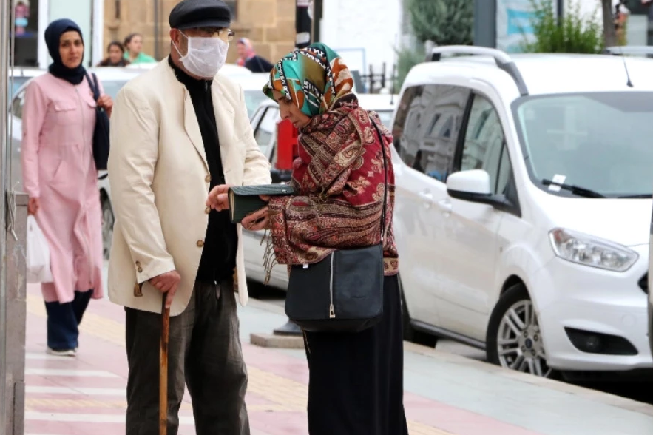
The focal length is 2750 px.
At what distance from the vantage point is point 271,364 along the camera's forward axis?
16919mm

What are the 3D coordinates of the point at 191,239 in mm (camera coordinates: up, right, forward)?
(-75, -467, 9497)

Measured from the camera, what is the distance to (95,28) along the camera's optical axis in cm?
5836

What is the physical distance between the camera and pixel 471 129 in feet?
59.2

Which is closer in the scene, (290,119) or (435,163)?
(290,119)

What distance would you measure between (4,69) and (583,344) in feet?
19.3

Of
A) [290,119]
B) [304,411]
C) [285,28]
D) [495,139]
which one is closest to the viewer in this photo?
[290,119]

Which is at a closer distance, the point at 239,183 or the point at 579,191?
the point at 239,183

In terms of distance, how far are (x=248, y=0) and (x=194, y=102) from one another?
46193 mm

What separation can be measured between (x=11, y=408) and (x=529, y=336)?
17.6 ft

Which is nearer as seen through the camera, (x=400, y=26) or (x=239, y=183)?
(x=239, y=183)

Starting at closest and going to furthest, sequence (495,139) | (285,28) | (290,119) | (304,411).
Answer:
(290,119) → (304,411) → (495,139) → (285,28)

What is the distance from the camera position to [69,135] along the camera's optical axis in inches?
623

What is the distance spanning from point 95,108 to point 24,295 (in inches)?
167

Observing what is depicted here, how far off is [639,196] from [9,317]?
578cm

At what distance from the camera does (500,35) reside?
3891 centimetres

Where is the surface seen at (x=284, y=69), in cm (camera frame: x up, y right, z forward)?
(45, -13, 847)

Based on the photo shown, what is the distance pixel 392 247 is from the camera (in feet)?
29.2

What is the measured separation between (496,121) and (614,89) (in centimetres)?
86

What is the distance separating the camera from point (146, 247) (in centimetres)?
936

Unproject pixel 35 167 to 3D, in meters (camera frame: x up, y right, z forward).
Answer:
(0.29, -1.67, 15.76)

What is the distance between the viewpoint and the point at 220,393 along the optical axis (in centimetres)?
973

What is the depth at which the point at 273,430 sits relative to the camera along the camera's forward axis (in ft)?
43.6
